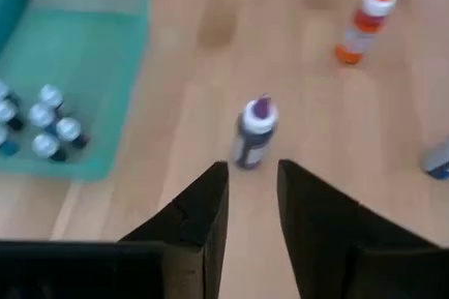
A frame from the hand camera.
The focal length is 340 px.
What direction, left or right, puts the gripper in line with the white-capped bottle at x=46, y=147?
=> left
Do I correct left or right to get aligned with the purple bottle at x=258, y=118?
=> right
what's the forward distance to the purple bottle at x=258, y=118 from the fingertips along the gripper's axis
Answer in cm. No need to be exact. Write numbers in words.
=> seventeen centimetres
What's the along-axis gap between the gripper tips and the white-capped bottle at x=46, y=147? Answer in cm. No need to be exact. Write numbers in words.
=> nineteen centimetres
